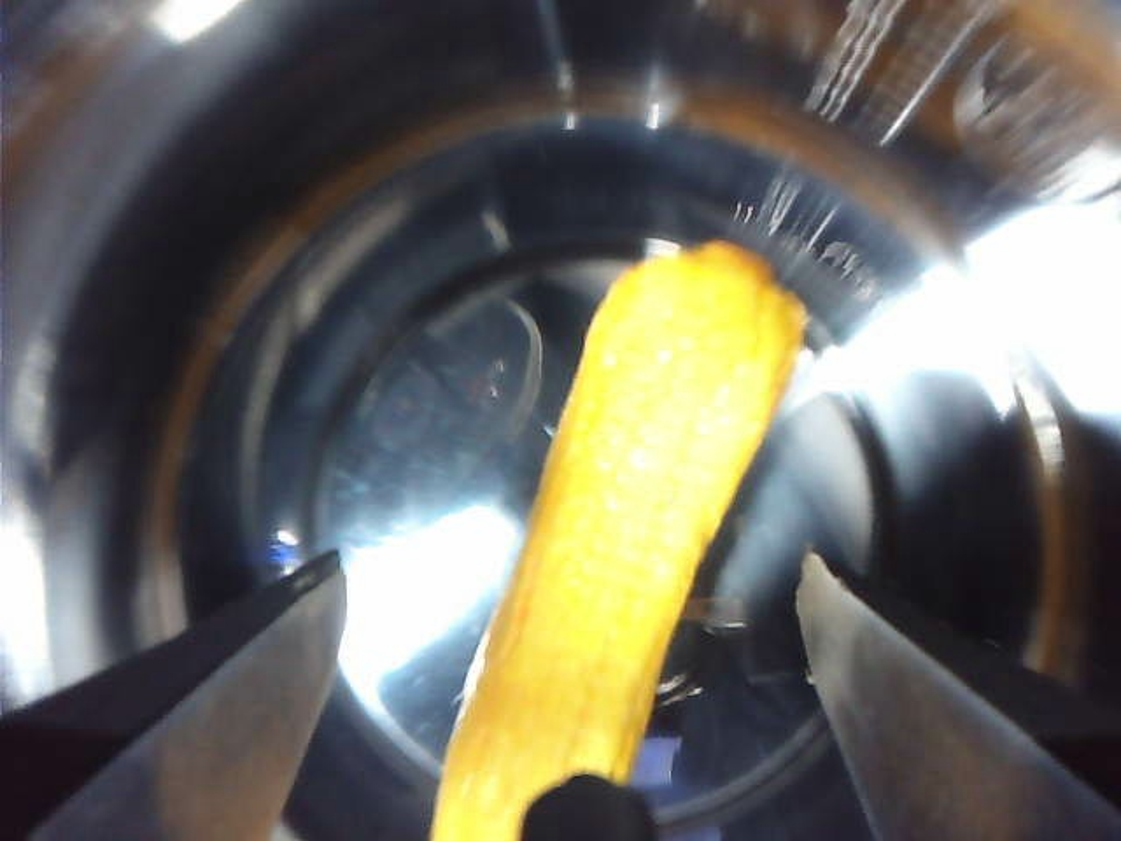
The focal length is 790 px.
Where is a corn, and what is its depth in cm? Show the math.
Location: (641, 526)
Opposite edges: (529, 524), (692, 580)
Span in pixels = √((692 − 529)² + (580 − 524)²) = 172 px
Actual span ≈ 3.0 cm
Depth = focal length × actual span ÷ span in pixels = 790 × 3.0 ÷ 172 = 13.8 cm
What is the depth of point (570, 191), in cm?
17.4
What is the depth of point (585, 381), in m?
0.139
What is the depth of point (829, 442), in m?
0.185
